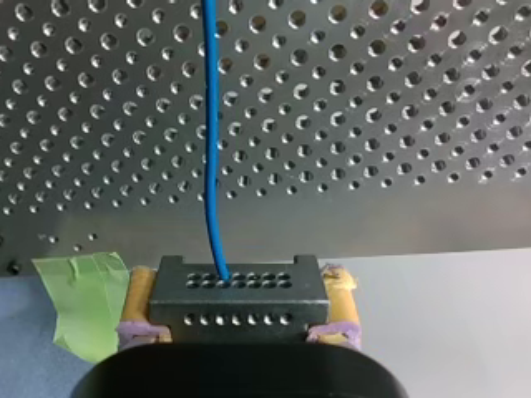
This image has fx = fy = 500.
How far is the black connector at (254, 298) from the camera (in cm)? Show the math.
Actual size ≈ 3.7 cm
Edges: (150, 298), (327, 298)
Apparent size = 327 − 150 = 177 px
Distance = focal length × actual size / apparent size = 500 × 3.7 / 177 = 10.5 cm
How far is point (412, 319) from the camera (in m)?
0.424
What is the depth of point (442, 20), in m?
0.252
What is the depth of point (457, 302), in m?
0.403
